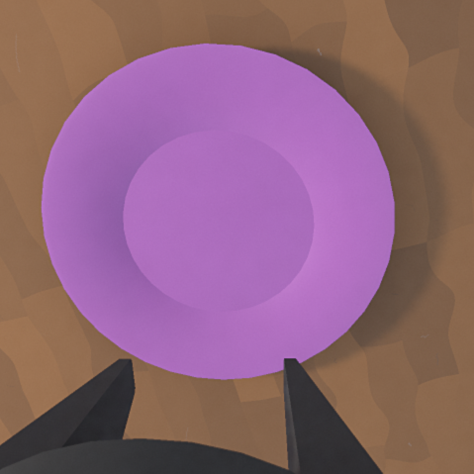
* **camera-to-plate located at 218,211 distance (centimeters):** 24
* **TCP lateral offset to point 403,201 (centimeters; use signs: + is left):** -9
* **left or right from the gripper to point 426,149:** right
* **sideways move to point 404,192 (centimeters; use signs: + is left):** -9
